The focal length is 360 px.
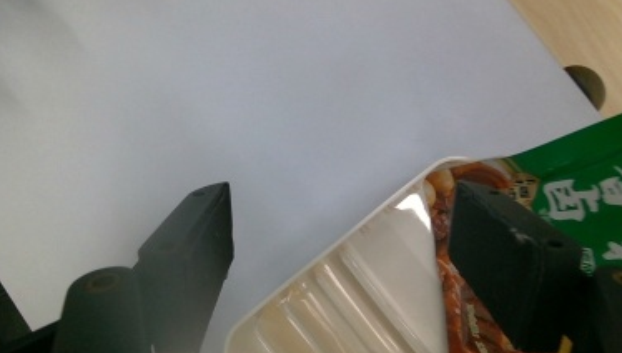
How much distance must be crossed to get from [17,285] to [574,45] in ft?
1.77

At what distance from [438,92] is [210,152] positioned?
0.20 metres

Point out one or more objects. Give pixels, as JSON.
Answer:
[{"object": "packet", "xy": [616, 202]}]

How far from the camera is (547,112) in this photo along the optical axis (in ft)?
0.97

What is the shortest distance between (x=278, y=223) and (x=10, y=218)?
24.6cm

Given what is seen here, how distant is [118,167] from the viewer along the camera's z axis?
12.48 inches

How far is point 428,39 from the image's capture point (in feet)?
1.00

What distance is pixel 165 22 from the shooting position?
32.2 centimetres

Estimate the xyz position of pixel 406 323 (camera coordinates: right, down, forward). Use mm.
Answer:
(77, 119, 287)

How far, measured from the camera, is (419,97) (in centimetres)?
30.3

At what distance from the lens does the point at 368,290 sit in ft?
0.95

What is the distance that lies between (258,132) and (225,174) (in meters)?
0.05

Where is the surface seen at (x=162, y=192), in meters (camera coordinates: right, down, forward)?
(-0.130, 0.014, 0.313)

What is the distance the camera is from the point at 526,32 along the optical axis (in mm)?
300

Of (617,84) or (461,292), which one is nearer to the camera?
(461,292)

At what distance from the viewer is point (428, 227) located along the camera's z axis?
292 millimetres

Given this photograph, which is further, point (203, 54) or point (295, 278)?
point (203, 54)
